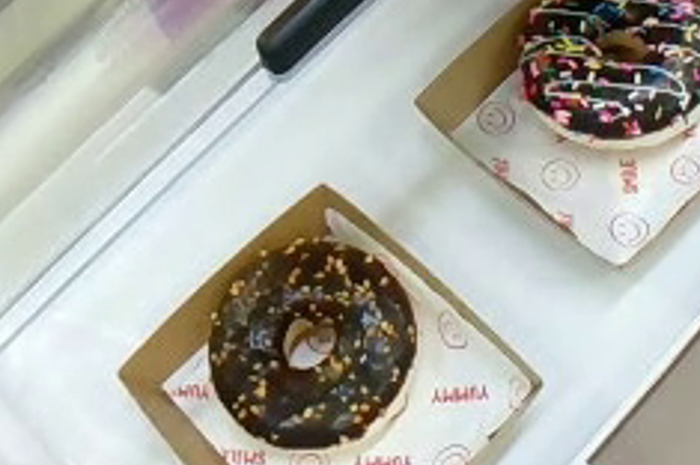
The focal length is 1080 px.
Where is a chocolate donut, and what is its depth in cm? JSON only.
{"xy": [320, 284], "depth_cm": 46.7}
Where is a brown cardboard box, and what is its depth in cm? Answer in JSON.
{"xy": [180, 338], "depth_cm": 47.5}
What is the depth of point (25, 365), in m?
0.495
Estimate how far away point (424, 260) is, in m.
0.490
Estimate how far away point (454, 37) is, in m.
0.543
